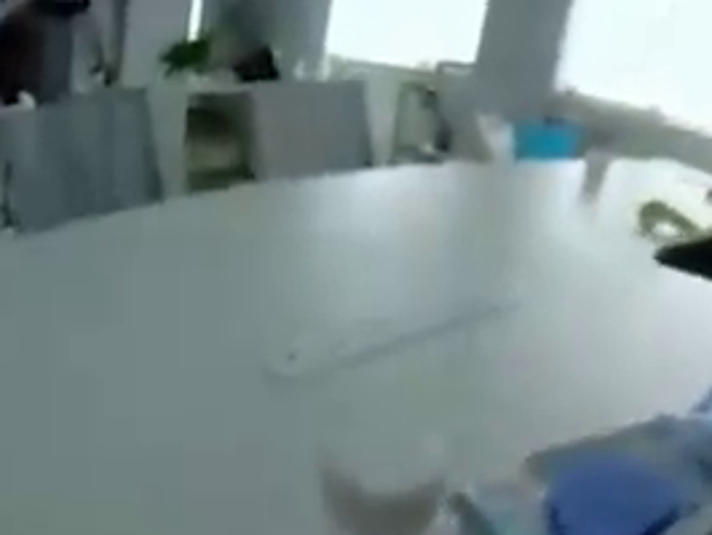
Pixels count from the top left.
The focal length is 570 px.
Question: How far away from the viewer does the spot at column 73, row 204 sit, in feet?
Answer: 4.6 ft

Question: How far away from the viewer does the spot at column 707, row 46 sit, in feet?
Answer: 7.0 ft

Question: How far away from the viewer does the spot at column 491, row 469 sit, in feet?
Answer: 1.2 ft

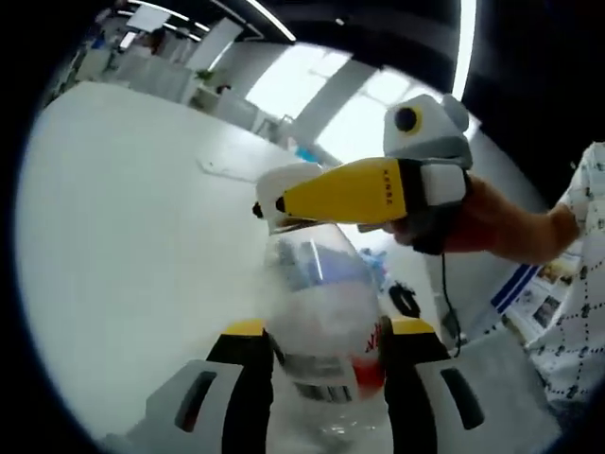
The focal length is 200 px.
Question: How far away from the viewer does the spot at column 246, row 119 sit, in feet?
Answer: 4.5 ft

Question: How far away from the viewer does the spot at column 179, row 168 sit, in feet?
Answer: 0.8 ft

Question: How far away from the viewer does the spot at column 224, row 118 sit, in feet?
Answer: 3.9 ft

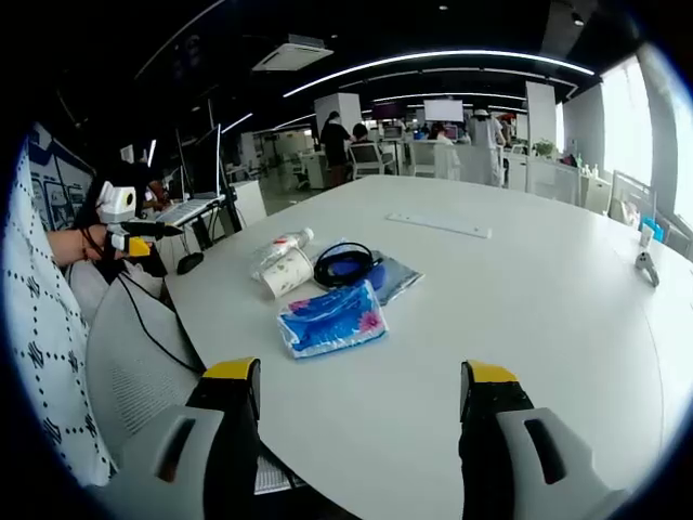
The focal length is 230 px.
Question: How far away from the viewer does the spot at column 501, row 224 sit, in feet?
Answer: 1.8 ft

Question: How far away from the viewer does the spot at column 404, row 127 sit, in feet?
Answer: 10.9 ft

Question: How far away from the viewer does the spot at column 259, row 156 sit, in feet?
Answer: 16.4 ft

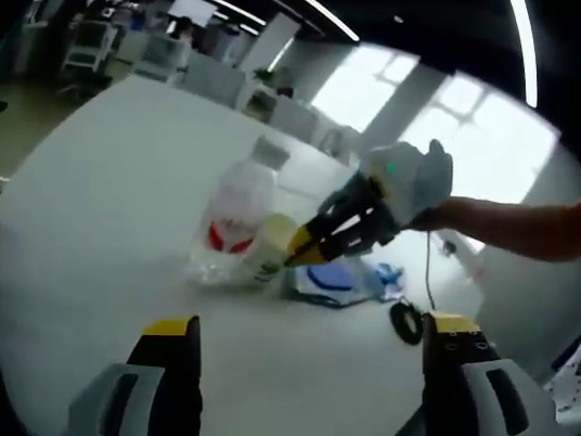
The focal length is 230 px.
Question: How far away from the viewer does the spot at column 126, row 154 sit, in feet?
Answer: 1.1 ft

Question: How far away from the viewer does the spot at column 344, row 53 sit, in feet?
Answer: 12.5 ft

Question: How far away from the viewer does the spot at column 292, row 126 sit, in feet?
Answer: 5.6 ft

